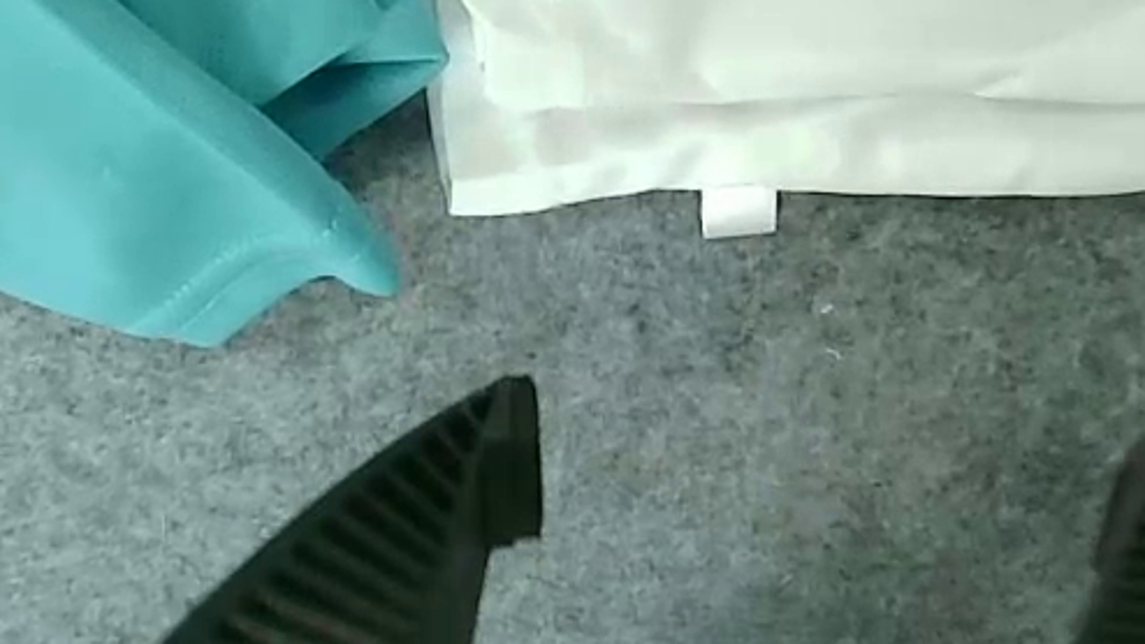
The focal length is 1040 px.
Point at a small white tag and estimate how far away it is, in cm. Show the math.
Location: (735, 214)
Endpoints: (701, 211), (775, 211)
Size in pixels = 775 - 701 = 74 px
Physical size ≈ 1.4 cm
Distance = focal length * physical size / size in pixels = 1040 * 1.4 / 74 = 19.7 cm
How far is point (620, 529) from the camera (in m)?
0.222
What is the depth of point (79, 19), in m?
0.124
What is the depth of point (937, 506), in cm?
22.2
